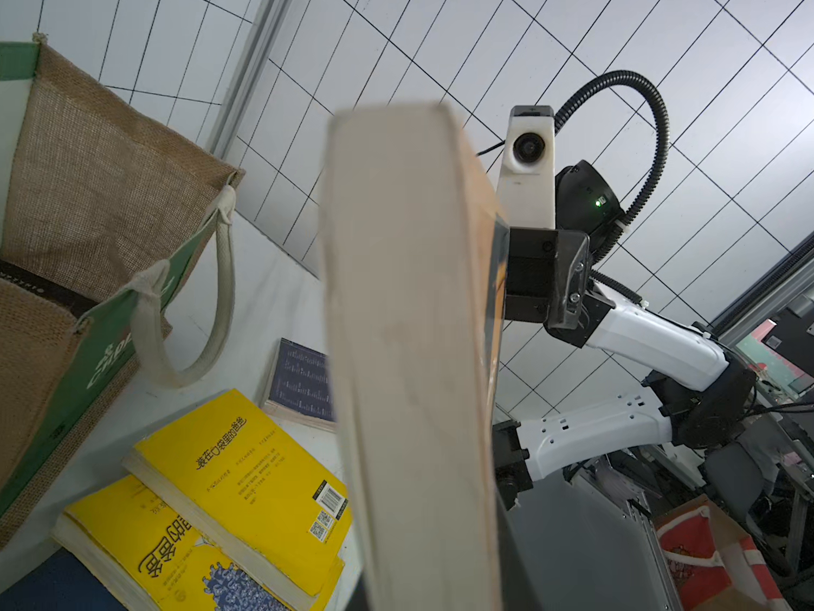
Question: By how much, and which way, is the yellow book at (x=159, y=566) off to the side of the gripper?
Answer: left: 21.7 centimeters

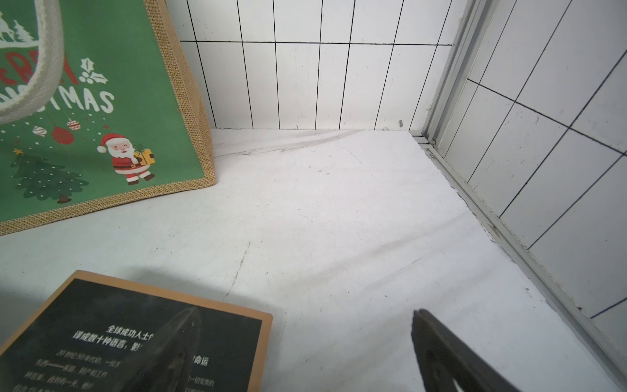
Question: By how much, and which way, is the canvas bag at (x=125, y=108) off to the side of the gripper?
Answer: left: 18.9 centimeters

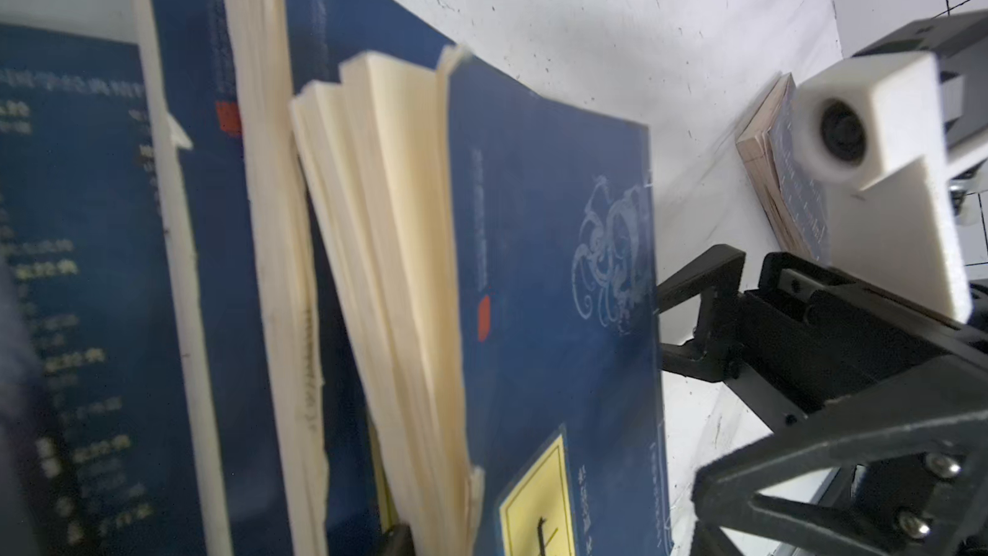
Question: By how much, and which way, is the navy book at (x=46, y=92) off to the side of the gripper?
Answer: left: 9.2 centimeters

